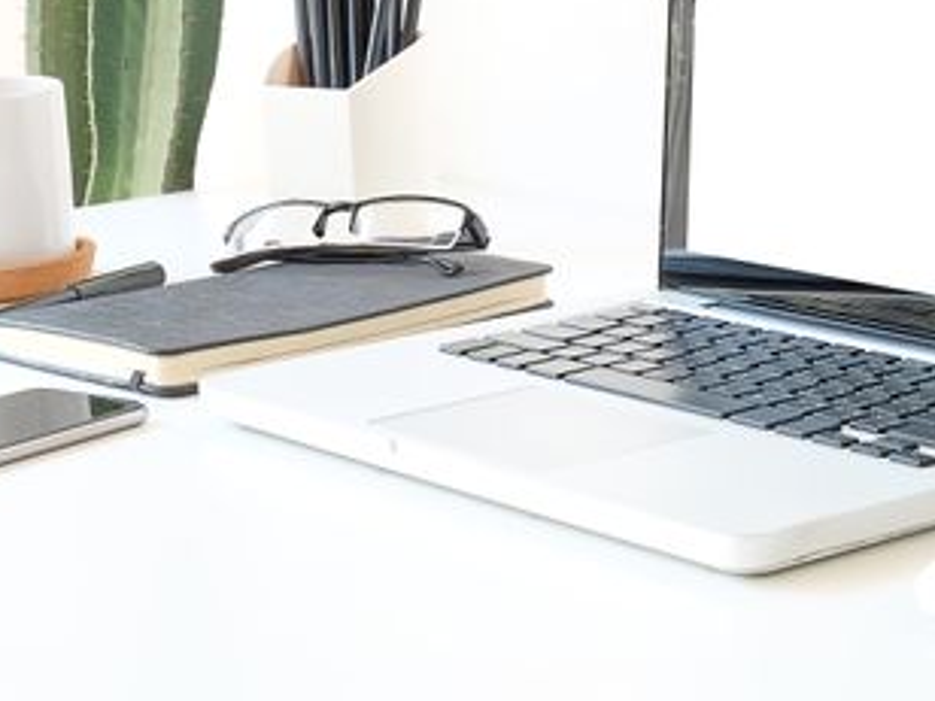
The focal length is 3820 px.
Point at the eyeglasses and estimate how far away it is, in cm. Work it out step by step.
Position in the image: (353, 232)
Edge pixels: (223, 238), (487, 229)
Apparent size = √((487 − 223)² + (238 − 229)²) = 264 px
Actual size ≈ 11.8 cm
Distance from the camera = focal length × actual size ÷ apparent size = 3820 × 11.8 ÷ 264 = 170.7 cm
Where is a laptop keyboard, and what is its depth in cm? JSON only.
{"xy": [790, 386], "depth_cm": 137.4}
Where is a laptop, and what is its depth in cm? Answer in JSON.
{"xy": [897, 183], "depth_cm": 144.7}
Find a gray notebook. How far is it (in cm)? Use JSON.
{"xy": [256, 320], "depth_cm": 150.3}
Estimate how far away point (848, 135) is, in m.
1.47
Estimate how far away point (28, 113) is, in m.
1.63
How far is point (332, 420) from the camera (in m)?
1.35
